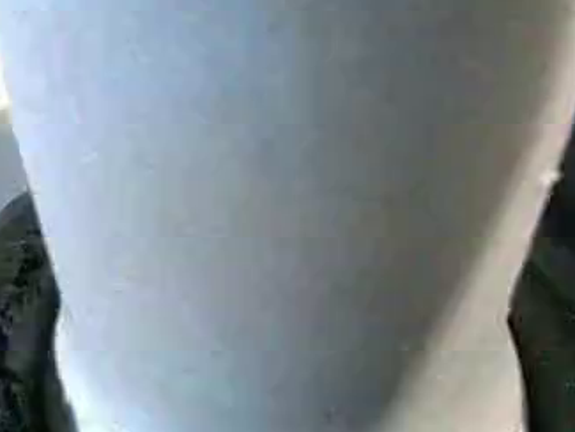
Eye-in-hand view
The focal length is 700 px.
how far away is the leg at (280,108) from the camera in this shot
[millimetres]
43
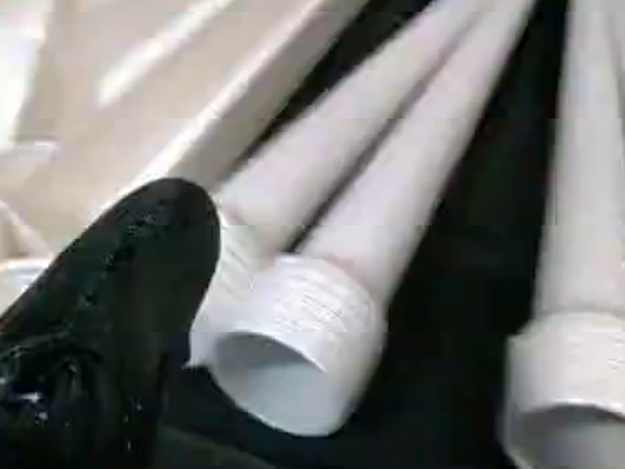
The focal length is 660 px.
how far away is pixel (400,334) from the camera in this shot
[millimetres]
238
